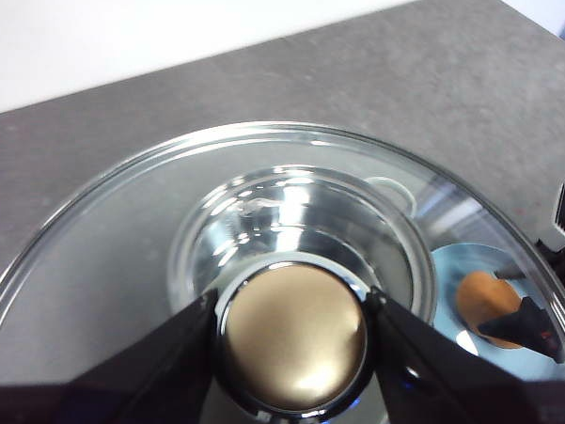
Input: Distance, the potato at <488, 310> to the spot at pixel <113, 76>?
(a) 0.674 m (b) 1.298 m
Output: (a) 0.674 m
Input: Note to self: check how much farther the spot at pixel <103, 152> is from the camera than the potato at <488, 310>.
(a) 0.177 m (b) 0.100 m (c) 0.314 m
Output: (a) 0.177 m
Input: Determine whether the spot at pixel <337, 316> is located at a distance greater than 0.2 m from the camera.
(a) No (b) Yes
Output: (a) No
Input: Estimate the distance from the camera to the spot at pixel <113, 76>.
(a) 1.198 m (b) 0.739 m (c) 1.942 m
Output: (b) 0.739 m
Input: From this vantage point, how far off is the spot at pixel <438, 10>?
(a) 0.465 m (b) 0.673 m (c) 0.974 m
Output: (c) 0.974 m
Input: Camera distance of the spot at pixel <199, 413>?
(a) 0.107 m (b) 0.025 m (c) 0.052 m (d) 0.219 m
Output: (a) 0.107 m
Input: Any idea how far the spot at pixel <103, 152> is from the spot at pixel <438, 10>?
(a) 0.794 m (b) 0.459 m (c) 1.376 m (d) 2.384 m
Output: (a) 0.794 m
